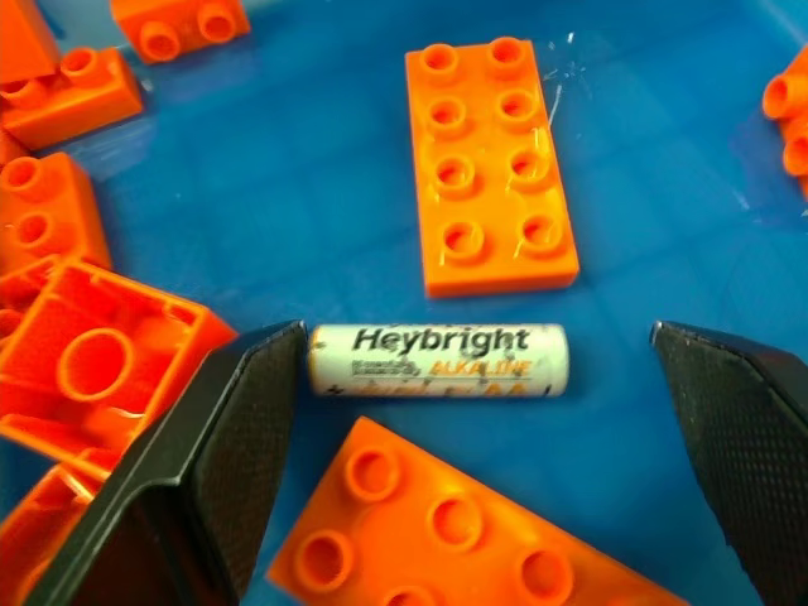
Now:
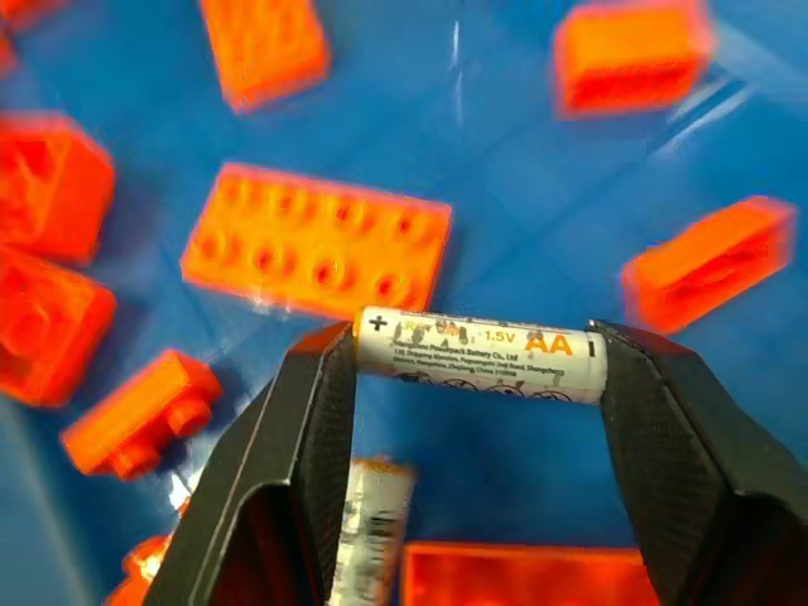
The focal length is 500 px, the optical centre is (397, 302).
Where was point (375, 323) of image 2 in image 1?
moved
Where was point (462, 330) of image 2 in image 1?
moved
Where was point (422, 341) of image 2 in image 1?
moved
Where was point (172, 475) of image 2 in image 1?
out of view
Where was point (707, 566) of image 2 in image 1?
on the gripper
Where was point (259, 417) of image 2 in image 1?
on the gripper
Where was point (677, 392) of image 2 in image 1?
on the gripper
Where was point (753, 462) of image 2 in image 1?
on the gripper
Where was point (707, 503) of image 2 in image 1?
on the gripper
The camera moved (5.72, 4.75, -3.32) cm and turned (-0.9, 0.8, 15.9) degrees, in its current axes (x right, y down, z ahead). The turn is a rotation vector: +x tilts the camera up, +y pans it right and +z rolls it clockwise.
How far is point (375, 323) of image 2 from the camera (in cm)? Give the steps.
Same point in image 1: it moved, so can't triangulate
Estimated depth ≈ 10.1 cm
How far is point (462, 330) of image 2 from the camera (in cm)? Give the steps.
Same point in image 1: it moved, so can't triangulate
Estimated depth ≈ 9.8 cm
